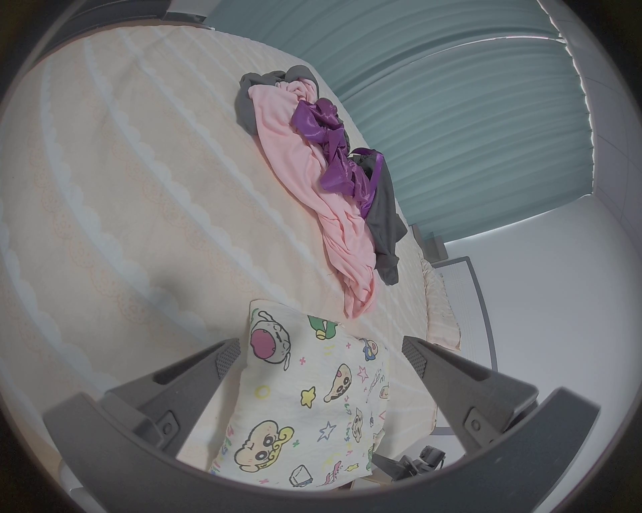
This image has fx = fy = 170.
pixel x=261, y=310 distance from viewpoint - 15.7 centimeters
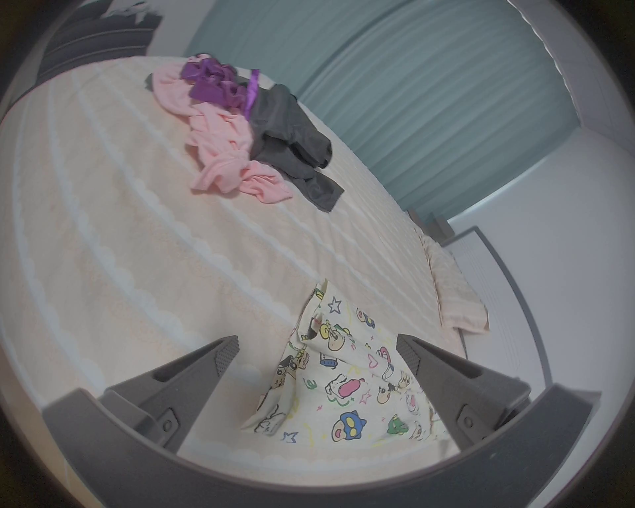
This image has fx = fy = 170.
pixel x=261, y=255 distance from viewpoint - 20.9 centimeters
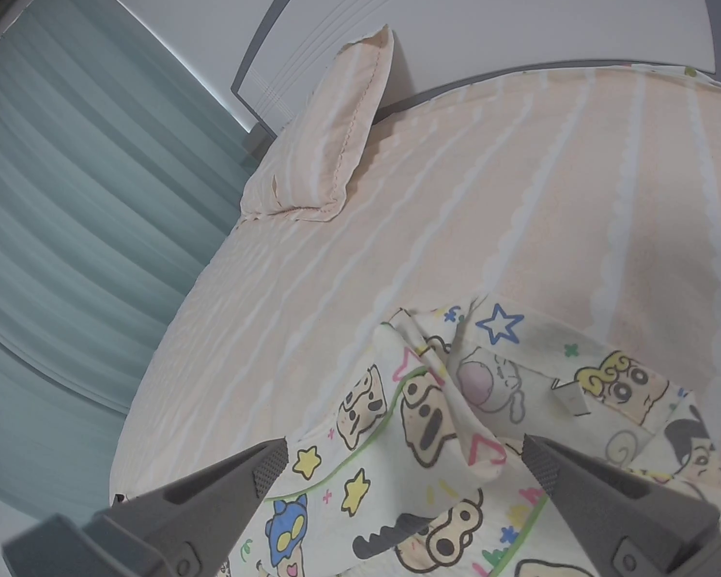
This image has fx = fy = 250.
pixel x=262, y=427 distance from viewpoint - 22.0 centimeters
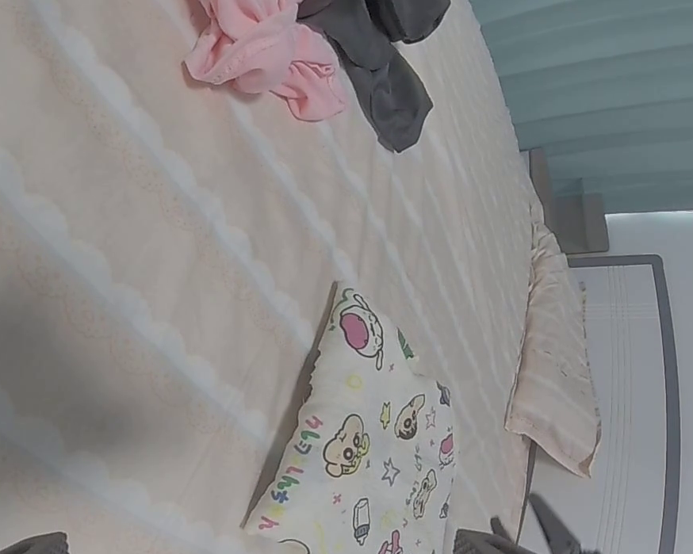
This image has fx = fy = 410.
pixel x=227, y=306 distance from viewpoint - 23.4 centimeters
